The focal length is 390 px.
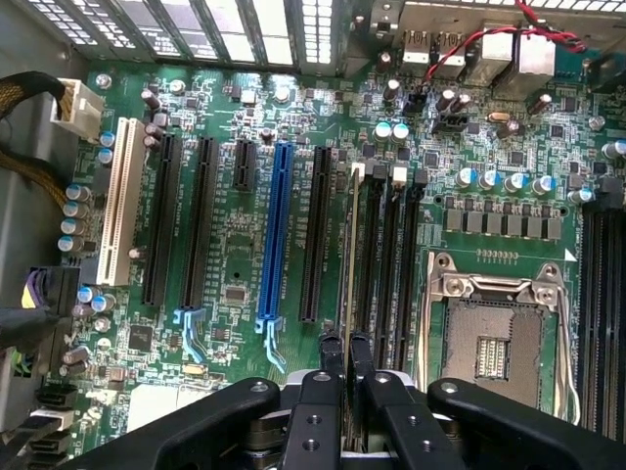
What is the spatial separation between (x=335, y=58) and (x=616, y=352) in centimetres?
20.7

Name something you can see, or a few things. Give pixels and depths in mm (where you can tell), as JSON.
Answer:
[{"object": "processor socket", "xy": [488, 338], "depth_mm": 195}, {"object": "ram", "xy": [349, 244]}]

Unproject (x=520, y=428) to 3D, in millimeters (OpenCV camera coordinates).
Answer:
(46, 42, 84)

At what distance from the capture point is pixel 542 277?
0.199 metres

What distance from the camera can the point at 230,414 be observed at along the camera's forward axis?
91 mm

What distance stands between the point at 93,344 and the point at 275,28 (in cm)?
18.4

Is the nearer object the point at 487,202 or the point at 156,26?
the point at 156,26

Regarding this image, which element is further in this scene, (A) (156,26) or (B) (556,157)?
(B) (556,157)

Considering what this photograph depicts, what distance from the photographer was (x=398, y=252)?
0.200 metres

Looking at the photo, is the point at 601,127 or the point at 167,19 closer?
the point at 167,19

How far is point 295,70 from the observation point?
8.21 inches

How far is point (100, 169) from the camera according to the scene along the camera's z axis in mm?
203

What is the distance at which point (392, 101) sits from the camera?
0.685ft

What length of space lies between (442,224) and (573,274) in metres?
0.073

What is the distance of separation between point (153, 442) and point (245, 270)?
128mm

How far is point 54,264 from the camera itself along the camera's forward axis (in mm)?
205

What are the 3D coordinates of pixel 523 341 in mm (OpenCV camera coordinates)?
(108, 52, 196)

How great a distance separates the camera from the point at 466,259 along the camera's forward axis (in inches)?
7.90
